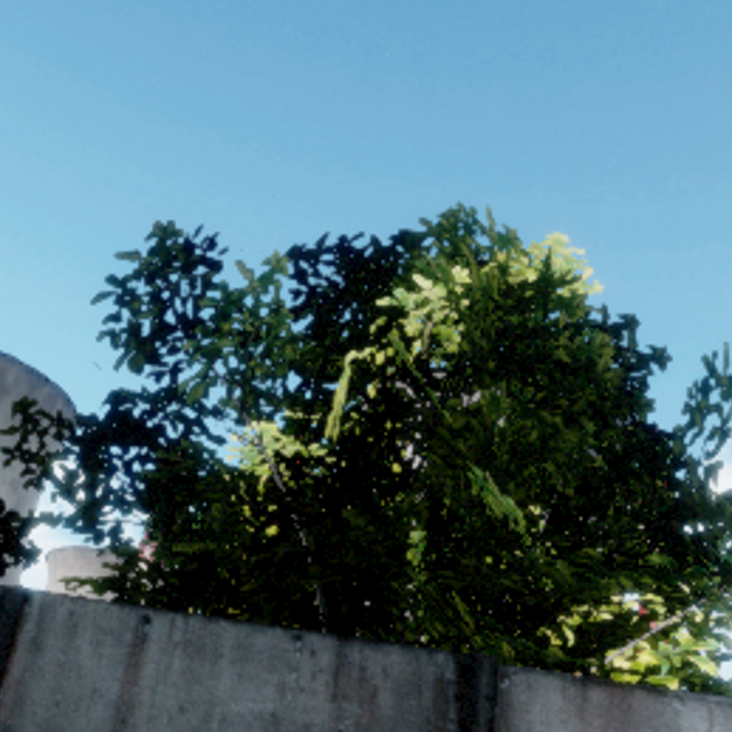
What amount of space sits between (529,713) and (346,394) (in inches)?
264

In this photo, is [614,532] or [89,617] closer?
[89,617]

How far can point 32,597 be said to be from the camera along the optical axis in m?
5.46

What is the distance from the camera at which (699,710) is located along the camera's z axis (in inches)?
206

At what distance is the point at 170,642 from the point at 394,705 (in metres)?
1.35

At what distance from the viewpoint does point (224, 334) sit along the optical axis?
916cm

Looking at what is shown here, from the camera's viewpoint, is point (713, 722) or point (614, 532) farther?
point (614, 532)

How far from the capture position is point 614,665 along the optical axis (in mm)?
9095

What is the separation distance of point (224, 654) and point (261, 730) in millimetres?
482

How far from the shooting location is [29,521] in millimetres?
12075

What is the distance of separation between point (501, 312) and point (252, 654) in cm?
779

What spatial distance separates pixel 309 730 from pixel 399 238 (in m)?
7.11

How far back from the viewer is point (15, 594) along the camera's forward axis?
5425 millimetres

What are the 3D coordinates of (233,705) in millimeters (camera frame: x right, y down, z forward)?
(-794, 1980, 5115)

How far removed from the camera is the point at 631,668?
8.69 meters

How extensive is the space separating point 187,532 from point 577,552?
4.89m

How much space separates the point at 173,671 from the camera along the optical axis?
521cm

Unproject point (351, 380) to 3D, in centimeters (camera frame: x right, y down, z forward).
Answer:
(-28, 22, 1154)

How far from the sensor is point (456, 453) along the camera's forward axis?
428 inches

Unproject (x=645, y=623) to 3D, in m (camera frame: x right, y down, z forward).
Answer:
(2.48, 2.43, 9.02)
